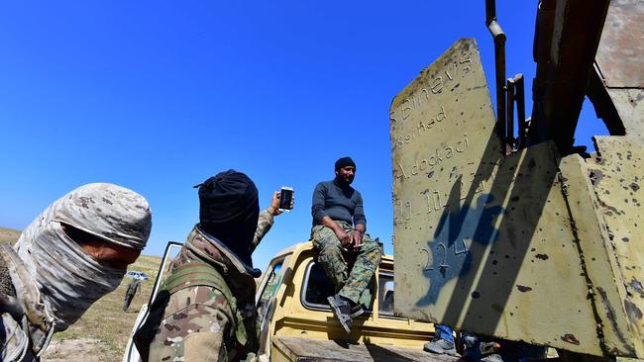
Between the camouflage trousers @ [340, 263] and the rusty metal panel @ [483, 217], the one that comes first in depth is the rusty metal panel.
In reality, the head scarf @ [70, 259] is 1 foot wide.
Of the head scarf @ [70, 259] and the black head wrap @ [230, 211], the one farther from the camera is the black head wrap.
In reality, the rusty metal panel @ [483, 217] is 2 feet wide.
